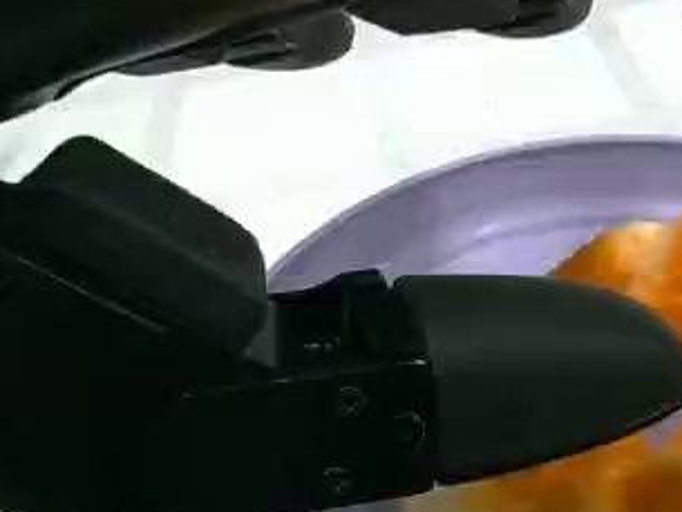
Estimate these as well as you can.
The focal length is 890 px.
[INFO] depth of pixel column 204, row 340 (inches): 3.5
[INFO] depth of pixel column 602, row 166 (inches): 9.4
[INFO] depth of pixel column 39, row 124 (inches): 14.8
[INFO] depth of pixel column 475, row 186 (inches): 9.6
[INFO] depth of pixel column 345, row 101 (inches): 13.6
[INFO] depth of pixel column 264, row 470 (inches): 3.8
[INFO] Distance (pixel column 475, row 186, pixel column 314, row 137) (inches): 4.0
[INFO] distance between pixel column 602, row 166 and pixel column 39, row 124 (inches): 9.5
